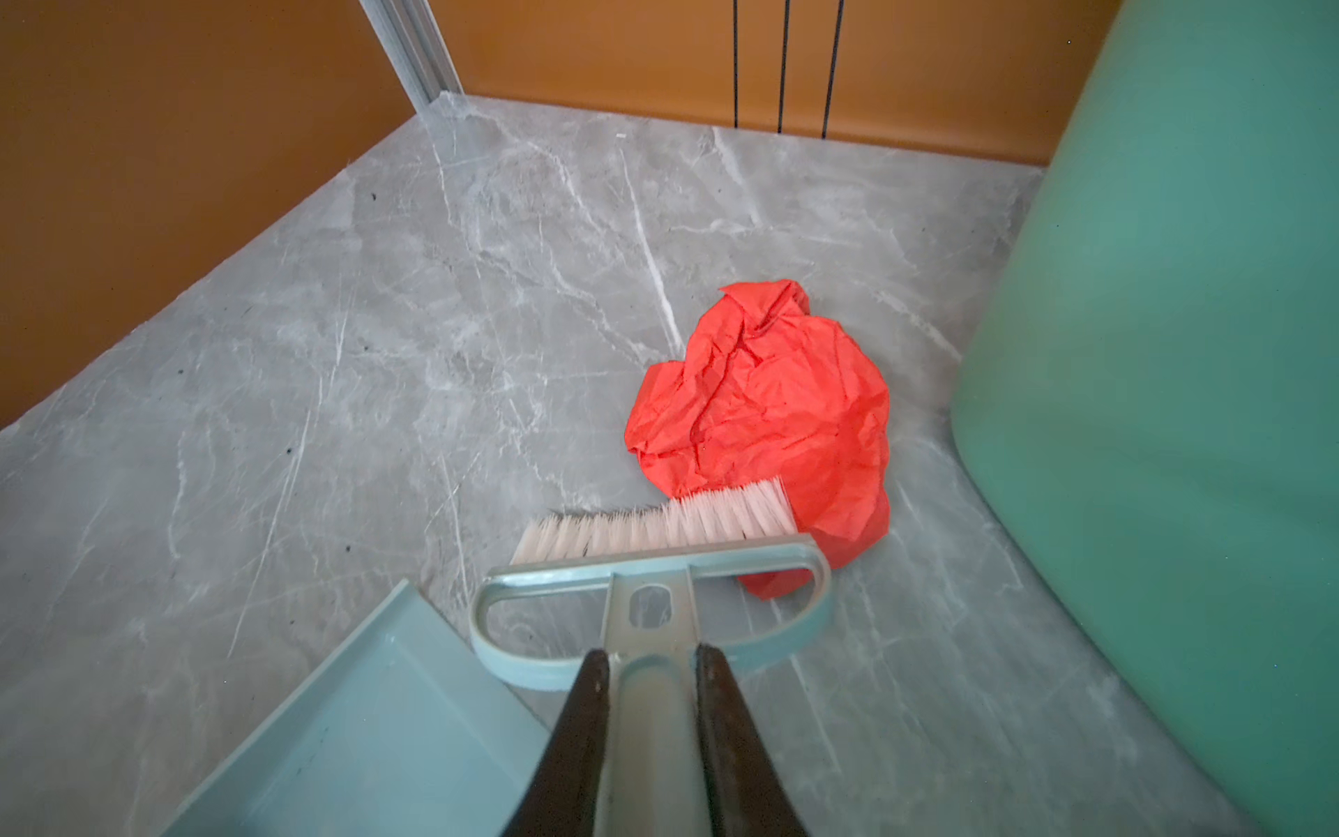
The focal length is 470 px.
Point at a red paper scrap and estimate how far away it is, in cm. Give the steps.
Location: (768, 413)
Edges: (666, 362), (889, 456)
Apparent size = √((889 − 666)² + (456 − 362)²) = 242 px
True size ≈ 9.0 cm
Distance from the camera = focal length × true size ÷ apparent size = 470 × 9.0 ÷ 242 = 17.5 cm
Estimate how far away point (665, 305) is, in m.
0.267
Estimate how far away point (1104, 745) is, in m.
0.138
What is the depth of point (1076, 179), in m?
0.109
